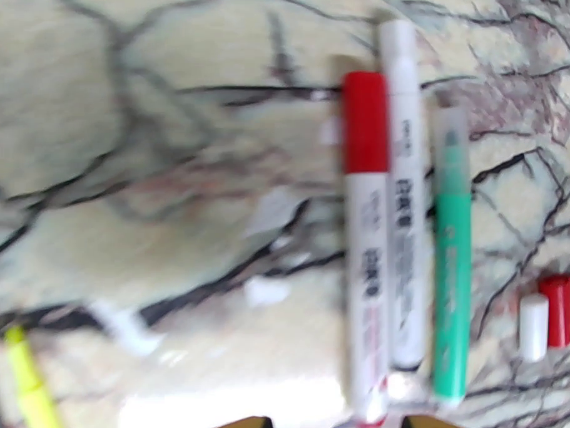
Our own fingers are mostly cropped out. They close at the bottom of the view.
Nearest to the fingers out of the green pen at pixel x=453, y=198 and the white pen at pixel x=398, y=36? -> green pen
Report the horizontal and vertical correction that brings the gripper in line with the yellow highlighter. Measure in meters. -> left 0.113 and down 0.043
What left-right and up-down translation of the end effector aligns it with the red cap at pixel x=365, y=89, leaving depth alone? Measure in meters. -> right 0.019 and up 0.059
